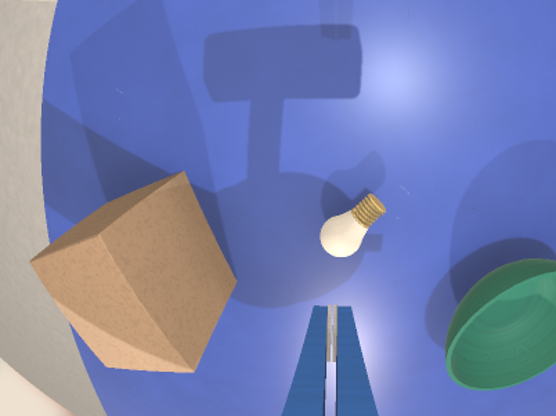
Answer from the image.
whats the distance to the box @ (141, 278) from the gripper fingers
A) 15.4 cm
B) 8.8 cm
B
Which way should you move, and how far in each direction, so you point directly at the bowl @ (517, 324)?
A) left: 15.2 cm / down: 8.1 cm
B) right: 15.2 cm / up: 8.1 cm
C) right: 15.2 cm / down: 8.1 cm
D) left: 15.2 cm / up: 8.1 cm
C
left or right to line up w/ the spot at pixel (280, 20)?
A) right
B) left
B
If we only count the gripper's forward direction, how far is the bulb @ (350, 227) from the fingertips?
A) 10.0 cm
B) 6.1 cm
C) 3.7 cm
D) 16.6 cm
B
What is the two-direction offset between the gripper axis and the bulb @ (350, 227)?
right: 0.9 cm / up: 1.1 cm
